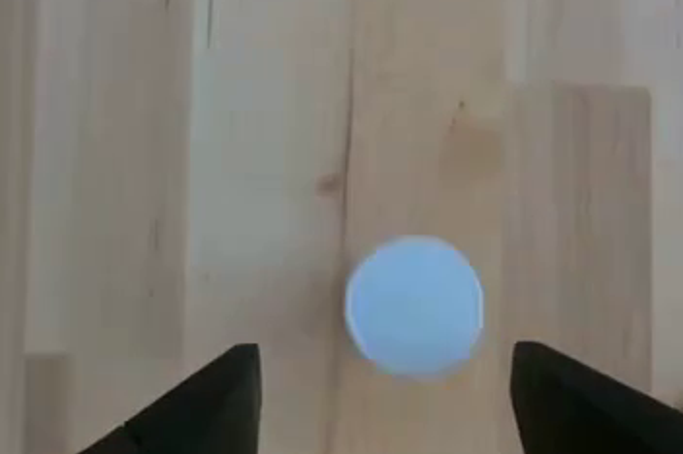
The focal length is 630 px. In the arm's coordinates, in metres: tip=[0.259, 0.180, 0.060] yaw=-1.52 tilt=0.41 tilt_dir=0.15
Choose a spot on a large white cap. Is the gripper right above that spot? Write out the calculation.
Large white cap: at (412, 291)
Going straight down, the gripper lands at: (405, 375)
Error right in the picture ≈ 0.001 m
Error up in the picture ≈ 0.015 m
Picture right, in the arm's axes = (cos(yaw), sin(yaw)) = (cos(-1.52), sin(-1.52)) = (0.051, -0.999)
Picture up, in the arm's axes = (-sin(yaw), cos(yaw)) = (0.999, 0.051)
Move = error right * picture right + error up * picture up = 0.001 * (0.051, -0.999) + 0.015 * (0.999, 0.051) = (0.015, 0.000) m
Target = tip + move = (0.259, 0.180) + (0.015, 0.000) = (0.274, 0.180) m
Distance to move = sqrt(0.015^2 + 0.000^2) = 0.015 m
Lined up (within 0.02 m)? 0.015 < 0.02, so yes
